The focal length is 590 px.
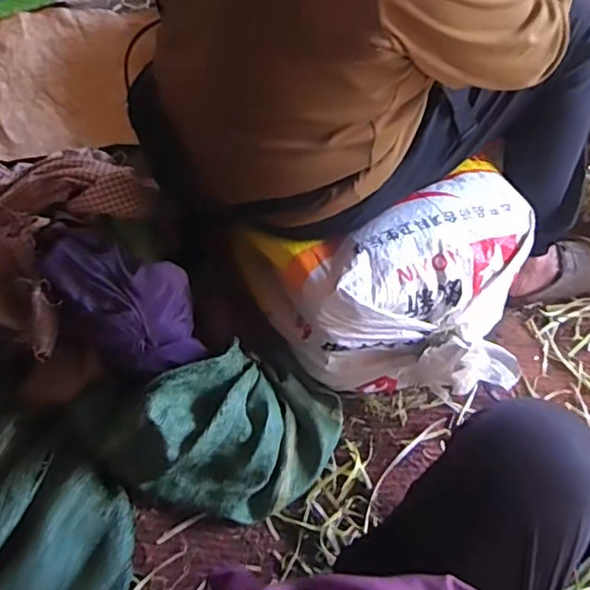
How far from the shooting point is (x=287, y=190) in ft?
2.430

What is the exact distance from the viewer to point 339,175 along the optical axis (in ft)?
2.315

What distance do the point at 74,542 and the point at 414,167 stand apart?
25.11 inches

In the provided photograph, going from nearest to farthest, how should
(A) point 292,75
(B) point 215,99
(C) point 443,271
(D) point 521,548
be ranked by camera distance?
1. (D) point 521,548
2. (A) point 292,75
3. (B) point 215,99
4. (C) point 443,271

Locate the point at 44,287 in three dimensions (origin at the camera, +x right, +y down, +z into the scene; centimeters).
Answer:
(-31.6, -0.9, 74.7)

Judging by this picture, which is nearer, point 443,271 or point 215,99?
point 215,99

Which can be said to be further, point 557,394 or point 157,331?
point 557,394

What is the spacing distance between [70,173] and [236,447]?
47.1 cm

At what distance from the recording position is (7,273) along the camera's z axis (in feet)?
2.580

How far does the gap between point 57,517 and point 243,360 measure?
298 mm

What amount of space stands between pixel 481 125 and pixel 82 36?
1.123 meters

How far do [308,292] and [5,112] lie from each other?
91.5cm

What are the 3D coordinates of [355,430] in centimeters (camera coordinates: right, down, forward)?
(9.2, 20.5, 89.4)

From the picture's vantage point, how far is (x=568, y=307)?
3.402 feet

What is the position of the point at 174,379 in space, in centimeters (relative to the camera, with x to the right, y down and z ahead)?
(-15.2, 10.7, 74.8)

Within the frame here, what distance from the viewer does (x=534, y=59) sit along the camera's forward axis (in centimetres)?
62.6

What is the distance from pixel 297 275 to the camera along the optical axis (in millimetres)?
788

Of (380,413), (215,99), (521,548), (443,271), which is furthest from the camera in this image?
(380,413)

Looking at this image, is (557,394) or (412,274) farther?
(557,394)

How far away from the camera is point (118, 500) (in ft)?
2.571

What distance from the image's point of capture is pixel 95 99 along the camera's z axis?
1.362 meters

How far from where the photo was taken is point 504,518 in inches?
16.70

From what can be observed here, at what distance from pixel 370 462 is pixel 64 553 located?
16.60 inches
